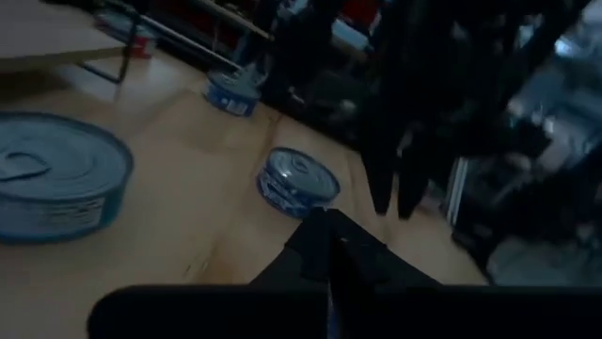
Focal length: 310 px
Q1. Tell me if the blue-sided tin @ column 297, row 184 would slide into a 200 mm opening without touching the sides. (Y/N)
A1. Y

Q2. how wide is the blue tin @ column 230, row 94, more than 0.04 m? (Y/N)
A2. Y

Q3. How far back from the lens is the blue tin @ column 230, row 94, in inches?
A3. 17 in

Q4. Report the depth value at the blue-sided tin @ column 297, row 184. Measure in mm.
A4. 292 mm

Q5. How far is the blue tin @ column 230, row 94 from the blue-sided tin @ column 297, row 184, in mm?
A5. 208 mm

